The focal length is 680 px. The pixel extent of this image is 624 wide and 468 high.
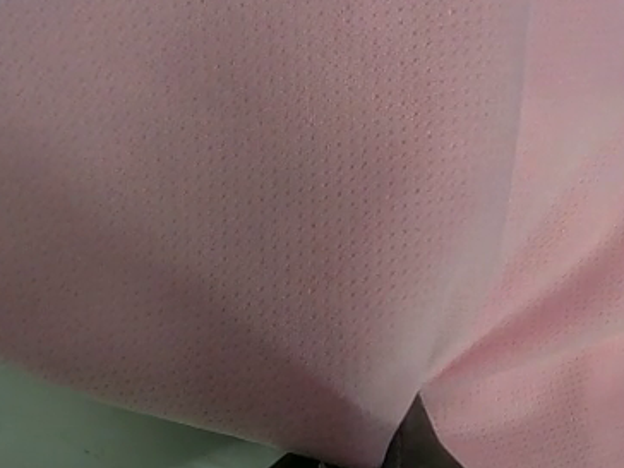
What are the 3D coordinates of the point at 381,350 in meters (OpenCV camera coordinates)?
(0.011, 0.019, 0.109)

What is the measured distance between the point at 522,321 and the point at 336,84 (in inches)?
2.75

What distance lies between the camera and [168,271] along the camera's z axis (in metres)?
0.106

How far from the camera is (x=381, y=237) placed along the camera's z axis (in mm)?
107

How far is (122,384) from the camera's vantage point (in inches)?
4.37

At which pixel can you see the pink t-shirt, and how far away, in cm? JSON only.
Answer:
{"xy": [367, 153], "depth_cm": 10.7}

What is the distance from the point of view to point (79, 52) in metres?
0.101

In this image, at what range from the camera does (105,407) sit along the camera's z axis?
12.4cm

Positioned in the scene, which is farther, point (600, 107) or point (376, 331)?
point (600, 107)

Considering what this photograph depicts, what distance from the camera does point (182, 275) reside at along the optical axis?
0.350 feet

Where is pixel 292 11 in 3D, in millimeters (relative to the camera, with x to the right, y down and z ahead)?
(-3, -32, 104)

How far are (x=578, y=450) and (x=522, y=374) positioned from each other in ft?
0.111

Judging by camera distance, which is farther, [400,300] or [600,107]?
[600,107]

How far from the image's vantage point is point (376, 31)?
10.5cm

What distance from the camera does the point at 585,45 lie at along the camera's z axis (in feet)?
0.446

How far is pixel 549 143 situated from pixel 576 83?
13 millimetres
